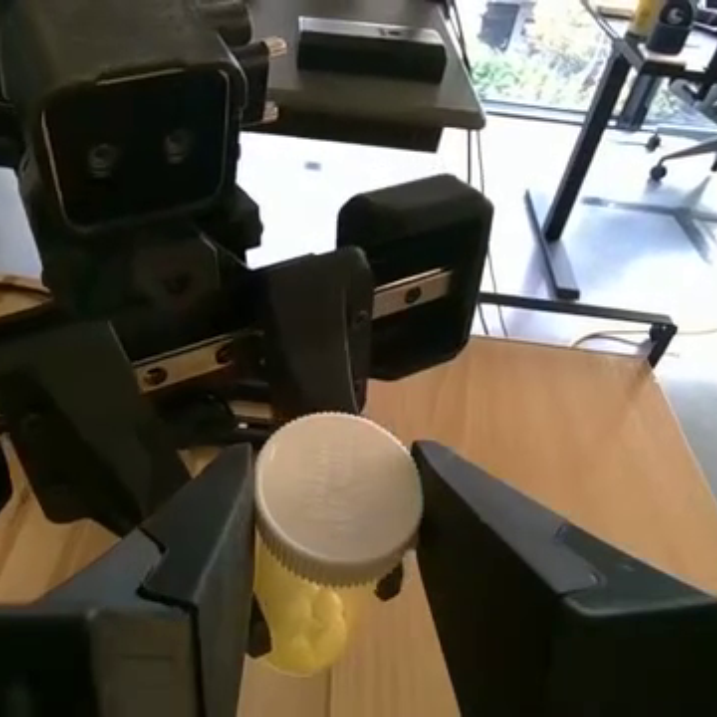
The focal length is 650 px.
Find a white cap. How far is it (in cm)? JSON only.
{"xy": [337, 477], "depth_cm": 9.6}
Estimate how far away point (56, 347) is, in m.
0.139
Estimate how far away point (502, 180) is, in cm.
281.8
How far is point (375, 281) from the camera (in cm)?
18.4
